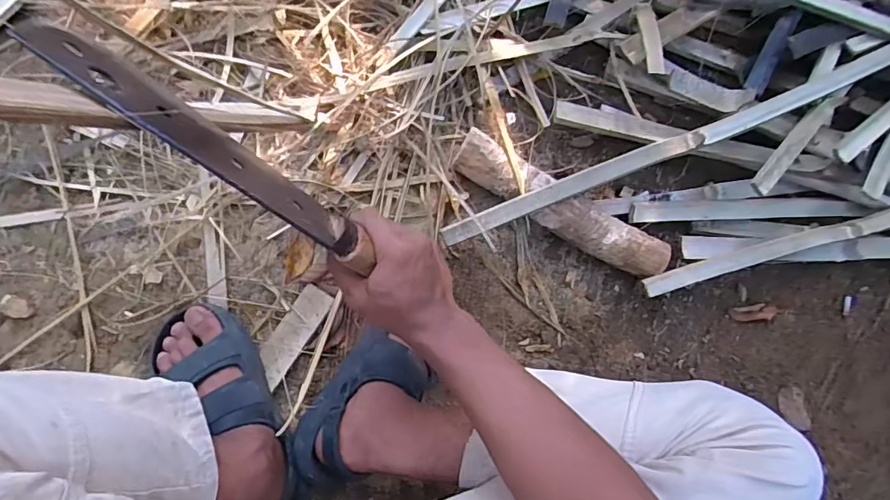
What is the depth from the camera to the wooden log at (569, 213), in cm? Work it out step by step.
Edges: (459, 147), (664, 270)
Actual size parallel to the image plane ≈ 32.8 cm
Apparent size = √((664 - 459)² + (270 - 147)²) = 239 px
Focal length ≈ 500 px
Depth = focal length × actual size / apparent size = 500 × 32.8 / 239 = 68.6 cm
